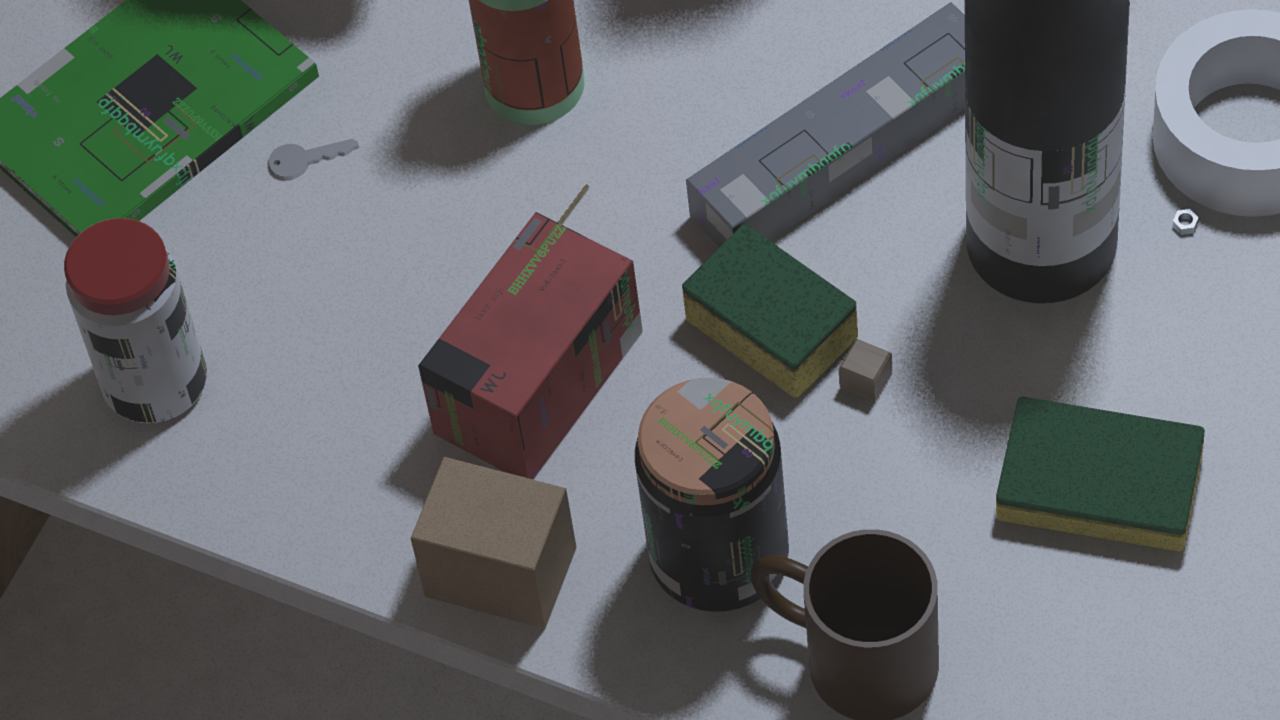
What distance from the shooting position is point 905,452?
2.293 m

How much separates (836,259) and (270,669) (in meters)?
0.866

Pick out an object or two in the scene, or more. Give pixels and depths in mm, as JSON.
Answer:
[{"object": "key", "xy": [301, 158], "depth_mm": 2426}, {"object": "block", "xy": [865, 370], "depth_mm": 2297}]

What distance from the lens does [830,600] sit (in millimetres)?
2212

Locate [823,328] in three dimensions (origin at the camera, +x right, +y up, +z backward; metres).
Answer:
(0.104, 0.018, -2.296)

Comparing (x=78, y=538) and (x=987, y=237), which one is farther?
(x=78, y=538)

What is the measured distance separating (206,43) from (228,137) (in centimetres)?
7.0

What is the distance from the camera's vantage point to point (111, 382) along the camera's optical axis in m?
2.302

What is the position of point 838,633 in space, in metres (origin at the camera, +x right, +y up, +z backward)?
(0.109, -0.151, -2.231)

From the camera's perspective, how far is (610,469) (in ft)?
7.550

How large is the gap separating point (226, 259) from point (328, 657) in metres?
0.740

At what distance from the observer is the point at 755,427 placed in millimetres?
2154

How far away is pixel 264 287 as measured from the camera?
2383mm

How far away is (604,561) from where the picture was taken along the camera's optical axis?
2.270 m

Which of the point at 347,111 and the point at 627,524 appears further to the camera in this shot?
the point at 347,111

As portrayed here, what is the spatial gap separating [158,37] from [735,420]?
20.35 inches

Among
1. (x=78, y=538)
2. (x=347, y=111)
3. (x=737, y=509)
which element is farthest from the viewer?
(x=78, y=538)

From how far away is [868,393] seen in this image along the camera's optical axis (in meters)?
2.306
